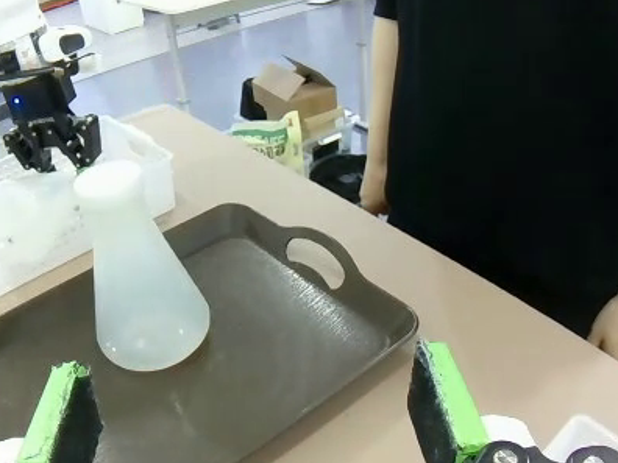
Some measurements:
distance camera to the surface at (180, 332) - 0.46 metres
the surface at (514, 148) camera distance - 0.51 metres
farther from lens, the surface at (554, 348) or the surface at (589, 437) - the surface at (554, 348)
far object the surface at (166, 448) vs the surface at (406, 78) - the surface at (406, 78)
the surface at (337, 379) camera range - 0.45 metres
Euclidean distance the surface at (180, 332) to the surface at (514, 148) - 0.35 metres
